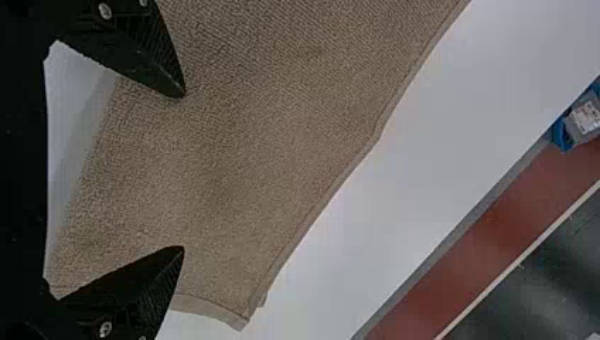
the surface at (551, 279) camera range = 2809 mm.
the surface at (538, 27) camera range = 255 mm.
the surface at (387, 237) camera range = 317 mm.
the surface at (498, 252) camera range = 2195 mm.
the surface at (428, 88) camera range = 247 mm.
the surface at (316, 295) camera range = 323 mm.
